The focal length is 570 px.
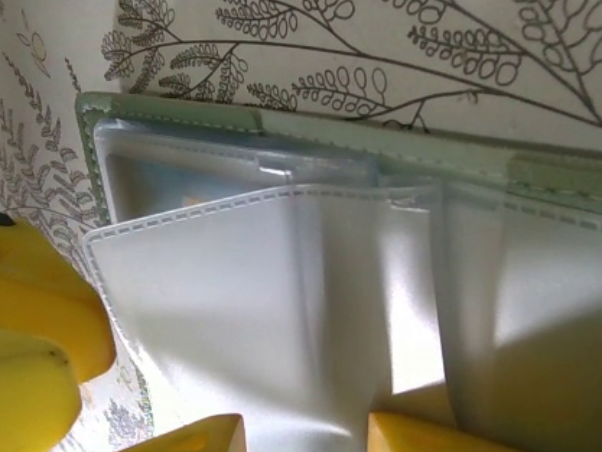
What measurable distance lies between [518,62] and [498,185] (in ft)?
0.045

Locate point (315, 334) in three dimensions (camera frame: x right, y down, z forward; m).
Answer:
(0.002, 0.018, 0.092)

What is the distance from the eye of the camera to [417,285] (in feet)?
0.251

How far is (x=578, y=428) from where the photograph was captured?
0.224 feet

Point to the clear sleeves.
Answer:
(272,298)

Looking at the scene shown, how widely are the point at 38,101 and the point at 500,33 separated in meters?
0.141

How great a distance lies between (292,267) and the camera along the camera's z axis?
0.089m

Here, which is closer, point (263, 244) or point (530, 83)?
point (530, 83)

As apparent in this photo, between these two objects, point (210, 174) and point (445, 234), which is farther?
point (210, 174)

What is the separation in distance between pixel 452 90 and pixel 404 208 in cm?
1.6

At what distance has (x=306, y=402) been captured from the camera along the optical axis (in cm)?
10.0

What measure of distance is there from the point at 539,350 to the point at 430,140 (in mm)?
29

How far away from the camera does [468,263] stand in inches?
2.78

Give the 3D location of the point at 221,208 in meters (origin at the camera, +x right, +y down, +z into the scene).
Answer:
(-0.013, -0.003, 0.092)

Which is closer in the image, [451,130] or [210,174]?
[451,130]

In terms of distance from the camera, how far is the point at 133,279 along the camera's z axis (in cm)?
11.0

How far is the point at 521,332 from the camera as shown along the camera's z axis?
6.9 centimetres

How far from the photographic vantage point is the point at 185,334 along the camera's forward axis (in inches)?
4.33
